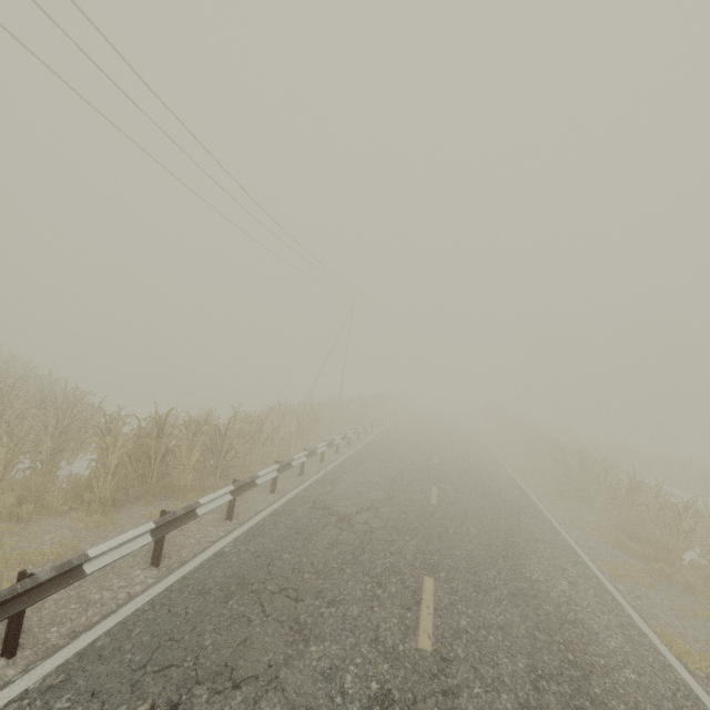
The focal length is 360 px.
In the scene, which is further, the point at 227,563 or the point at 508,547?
the point at 508,547

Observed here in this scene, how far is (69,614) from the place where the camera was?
441 centimetres

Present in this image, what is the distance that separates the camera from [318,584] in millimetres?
5484

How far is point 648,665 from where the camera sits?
16.5ft

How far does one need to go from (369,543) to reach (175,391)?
97.4 ft

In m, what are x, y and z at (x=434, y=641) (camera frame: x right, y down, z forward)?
(1.03, 3.74, 4.63)

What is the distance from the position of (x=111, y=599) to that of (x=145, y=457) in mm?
3741

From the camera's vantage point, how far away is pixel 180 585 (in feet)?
16.6

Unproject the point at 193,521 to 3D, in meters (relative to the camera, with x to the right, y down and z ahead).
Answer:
(-3.32, 3.43, 7.29)

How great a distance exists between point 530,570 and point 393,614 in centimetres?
374

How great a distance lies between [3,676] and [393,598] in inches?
177

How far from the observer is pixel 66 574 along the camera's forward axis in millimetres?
3988

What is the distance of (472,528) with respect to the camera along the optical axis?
8.79m

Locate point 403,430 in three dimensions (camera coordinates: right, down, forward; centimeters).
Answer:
(335, 528, 2466)

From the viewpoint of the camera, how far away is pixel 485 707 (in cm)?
379

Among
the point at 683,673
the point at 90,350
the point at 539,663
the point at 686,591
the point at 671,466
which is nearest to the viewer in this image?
the point at 539,663

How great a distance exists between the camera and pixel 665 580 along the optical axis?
8383 mm

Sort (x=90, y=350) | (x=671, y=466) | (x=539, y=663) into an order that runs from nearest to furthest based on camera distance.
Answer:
(x=539, y=663), (x=671, y=466), (x=90, y=350)

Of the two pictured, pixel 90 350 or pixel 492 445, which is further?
pixel 90 350

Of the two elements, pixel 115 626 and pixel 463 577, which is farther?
pixel 463 577

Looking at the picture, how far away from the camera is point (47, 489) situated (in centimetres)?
710
